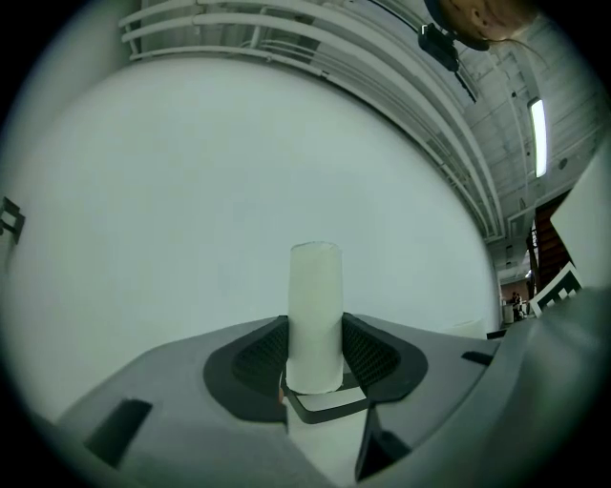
I want to know how far the spot at <326, 355> is from the camera. Reply in plain English. Around 9.7 centimetres.
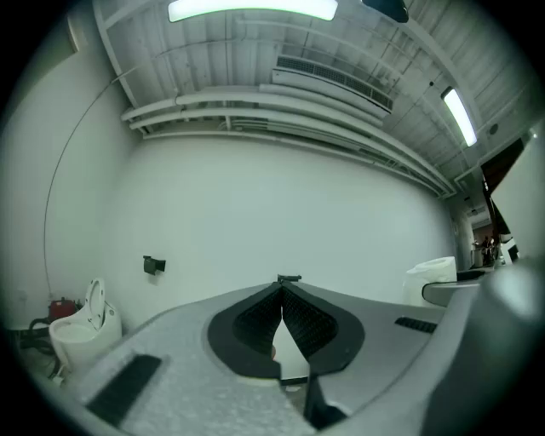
I want to know how far the spot at <205, 217> is from the camera. Reply in plain English. Around 103.1 centimetres.
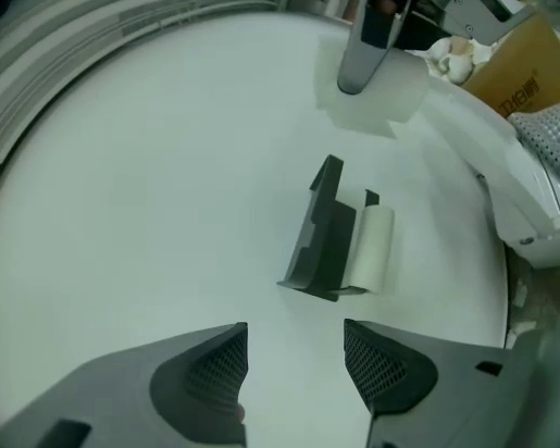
I want to know how far the spot at <200, 236> is from the camera. Reply in plain English. Around 22.8 centimetres.
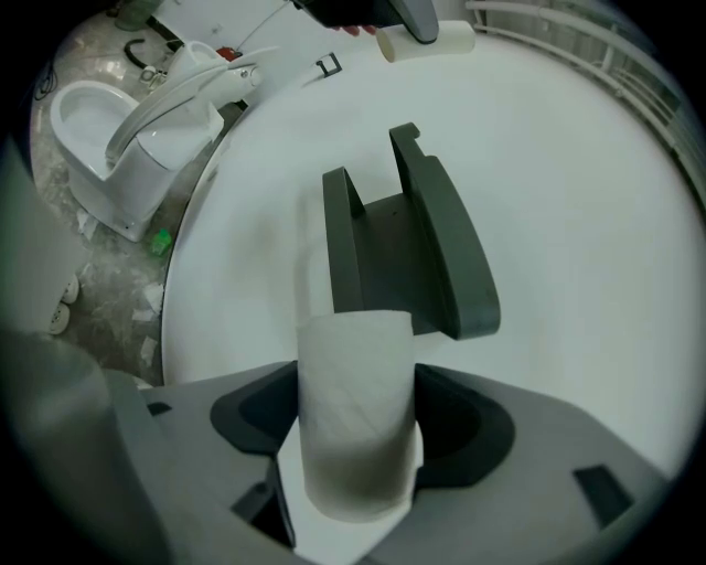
I want to know how far the spot at <238, 228> is from the camera. Reply in plain English. Around 33.8 centimetres.
